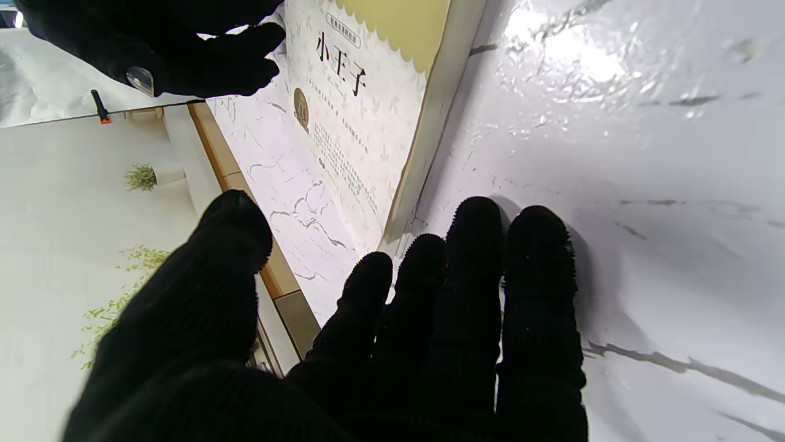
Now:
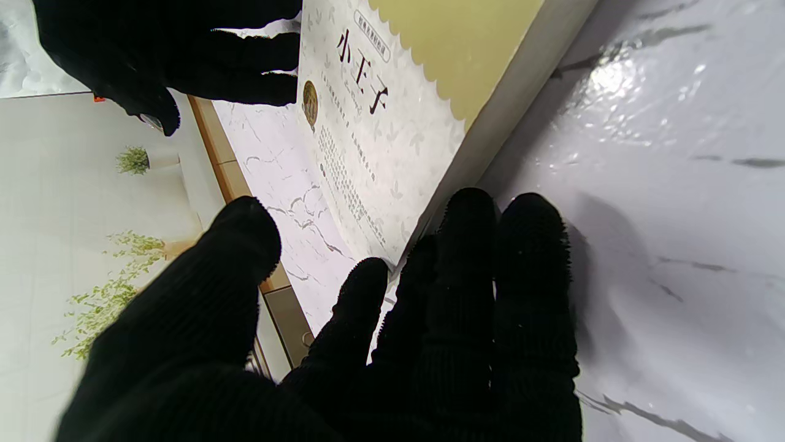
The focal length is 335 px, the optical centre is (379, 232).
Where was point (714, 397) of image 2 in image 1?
[681, 324]
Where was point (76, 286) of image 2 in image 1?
[91, 301]
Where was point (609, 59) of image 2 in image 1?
[561, 27]
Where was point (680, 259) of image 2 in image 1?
[637, 200]
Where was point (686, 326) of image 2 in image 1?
[649, 261]
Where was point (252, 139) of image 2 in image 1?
[254, 146]
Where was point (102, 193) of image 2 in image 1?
[113, 210]
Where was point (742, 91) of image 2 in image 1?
[671, 41]
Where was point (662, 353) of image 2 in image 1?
[633, 291]
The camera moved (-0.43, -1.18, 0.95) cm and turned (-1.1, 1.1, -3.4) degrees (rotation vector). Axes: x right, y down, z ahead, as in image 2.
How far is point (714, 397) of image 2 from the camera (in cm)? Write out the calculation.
Same point in image 1: (681, 324)
Lens distortion: too large to triangulate
Depth ~ 7.5 cm
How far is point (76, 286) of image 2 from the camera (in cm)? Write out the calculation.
Same point in image 1: (91, 301)
Lens distortion: small
Without the rotation = (91, 301) rotated by (1.1, -1.1, 3.4) degrees = (77, 278)
Parallax in y = 278 - 286 = -8 px, too small to triangulate
Depth ~ 57.0 cm
